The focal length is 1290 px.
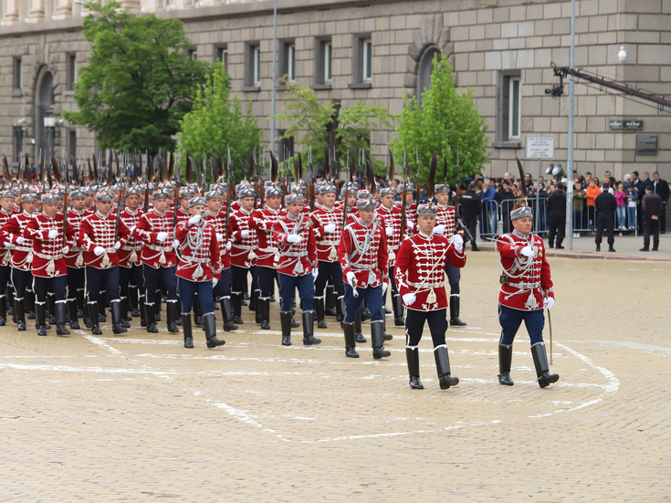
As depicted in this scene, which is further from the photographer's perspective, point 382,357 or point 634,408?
point 382,357

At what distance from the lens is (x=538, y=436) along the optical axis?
1027cm

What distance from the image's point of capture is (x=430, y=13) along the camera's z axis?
39.0 m

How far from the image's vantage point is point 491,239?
3023 cm

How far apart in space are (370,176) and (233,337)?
483 centimetres

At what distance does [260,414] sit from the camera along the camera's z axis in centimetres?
1111

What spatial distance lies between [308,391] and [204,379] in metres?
1.27

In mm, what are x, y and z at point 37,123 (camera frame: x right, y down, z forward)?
(-13700, -5884, 59286)

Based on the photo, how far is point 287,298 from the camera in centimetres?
1560

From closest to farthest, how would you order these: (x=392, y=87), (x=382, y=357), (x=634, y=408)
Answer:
(x=634, y=408) → (x=382, y=357) → (x=392, y=87)

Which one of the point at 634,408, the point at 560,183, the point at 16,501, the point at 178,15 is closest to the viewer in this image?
the point at 16,501

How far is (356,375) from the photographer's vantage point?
13231 mm

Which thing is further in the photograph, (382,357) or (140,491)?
(382,357)

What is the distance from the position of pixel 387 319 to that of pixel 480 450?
331 inches

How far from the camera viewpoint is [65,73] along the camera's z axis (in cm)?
5609

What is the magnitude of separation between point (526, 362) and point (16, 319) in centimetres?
708

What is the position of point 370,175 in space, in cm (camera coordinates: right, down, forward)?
(54, -118, 2012)

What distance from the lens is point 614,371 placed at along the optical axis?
1346cm

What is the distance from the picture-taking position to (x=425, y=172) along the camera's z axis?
31518mm

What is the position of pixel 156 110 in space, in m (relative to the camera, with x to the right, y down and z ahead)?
(-6.26, -4.95, 45.11)

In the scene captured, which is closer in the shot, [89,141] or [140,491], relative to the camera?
[140,491]

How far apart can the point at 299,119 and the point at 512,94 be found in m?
7.10

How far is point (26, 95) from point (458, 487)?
53.9 meters
